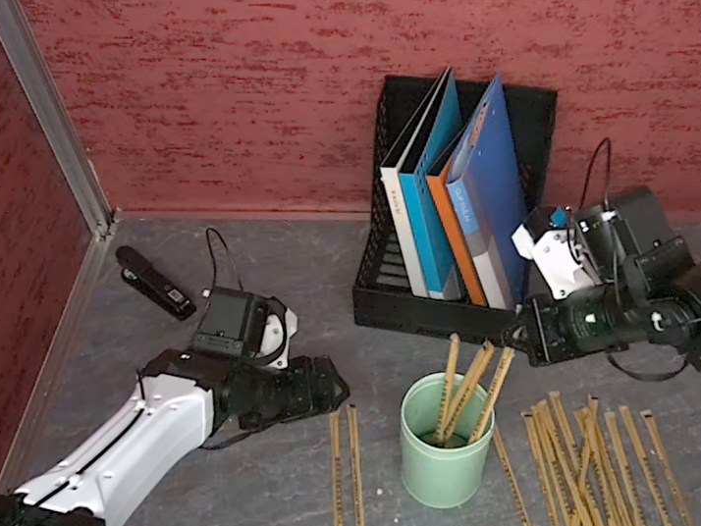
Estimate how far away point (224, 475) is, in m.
0.933
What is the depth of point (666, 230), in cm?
56.5
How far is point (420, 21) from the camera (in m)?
0.970
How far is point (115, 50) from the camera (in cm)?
101.9
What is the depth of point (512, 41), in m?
0.991
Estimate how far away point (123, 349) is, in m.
1.060
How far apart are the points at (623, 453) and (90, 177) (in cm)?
94.4
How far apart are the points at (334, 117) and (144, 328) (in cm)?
43.5
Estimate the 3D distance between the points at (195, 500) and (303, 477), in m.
0.140
